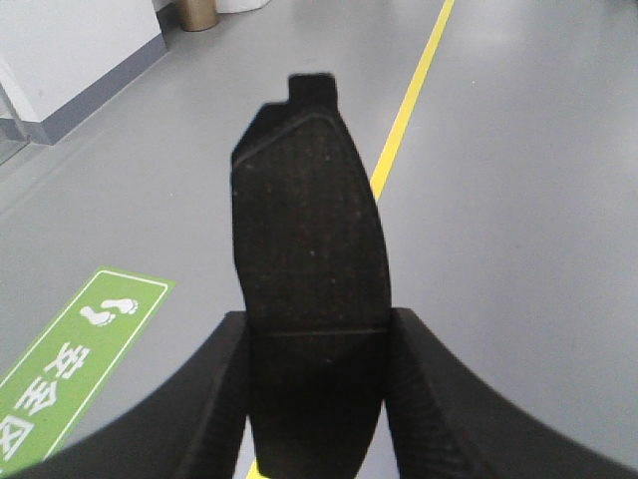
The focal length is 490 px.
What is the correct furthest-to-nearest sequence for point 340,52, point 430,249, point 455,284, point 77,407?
point 340,52 > point 430,249 > point 455,284 > point 77,407

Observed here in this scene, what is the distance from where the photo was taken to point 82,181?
2.00 m

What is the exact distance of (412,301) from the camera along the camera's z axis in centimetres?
136.1

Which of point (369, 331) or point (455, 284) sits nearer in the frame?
point (369, 331)

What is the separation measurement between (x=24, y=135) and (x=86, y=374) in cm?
142.7

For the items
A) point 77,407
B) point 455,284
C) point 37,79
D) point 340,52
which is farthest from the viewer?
point 340,52

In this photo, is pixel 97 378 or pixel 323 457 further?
pixel 97 378

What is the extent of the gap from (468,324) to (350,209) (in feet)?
4.17

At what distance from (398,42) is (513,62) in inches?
24.17

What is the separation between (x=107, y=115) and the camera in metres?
2.41

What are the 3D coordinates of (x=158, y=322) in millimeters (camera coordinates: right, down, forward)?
(-460, 285, 1415)

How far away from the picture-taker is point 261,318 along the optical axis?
0.395ft

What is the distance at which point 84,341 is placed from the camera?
1396 millimetres

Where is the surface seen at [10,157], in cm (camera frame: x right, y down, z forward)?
(-138.0, -29.7, 222.0)

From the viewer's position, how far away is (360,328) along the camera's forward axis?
0.397 feet

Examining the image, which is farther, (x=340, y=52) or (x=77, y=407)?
(x=340, y=52)

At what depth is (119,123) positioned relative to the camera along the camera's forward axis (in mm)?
2332

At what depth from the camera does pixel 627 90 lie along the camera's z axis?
6.867 feet

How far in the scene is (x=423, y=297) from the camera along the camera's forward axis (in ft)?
4.50

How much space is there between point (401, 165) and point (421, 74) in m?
0.73

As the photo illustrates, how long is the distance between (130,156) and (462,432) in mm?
2207

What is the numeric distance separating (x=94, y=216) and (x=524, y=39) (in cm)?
221.1

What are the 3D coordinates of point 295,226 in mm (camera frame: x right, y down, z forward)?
(-5, 1, 115)
